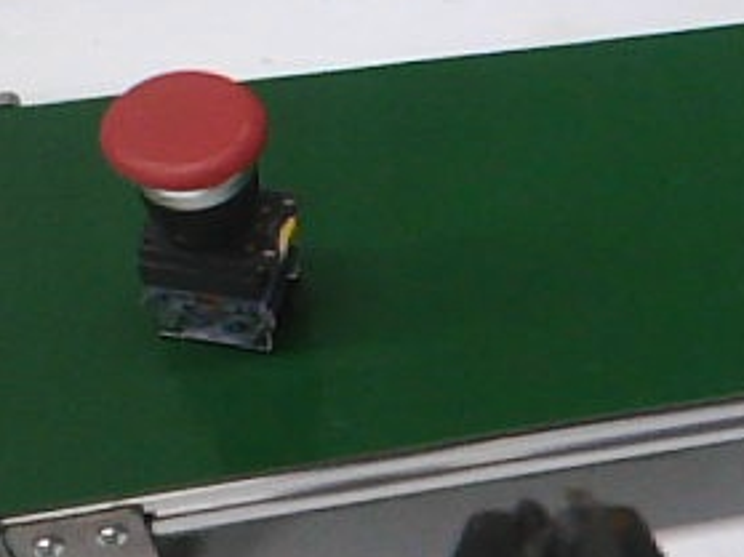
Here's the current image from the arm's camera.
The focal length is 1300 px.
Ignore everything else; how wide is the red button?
~3.8 cm

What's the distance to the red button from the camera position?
~31.4 cm

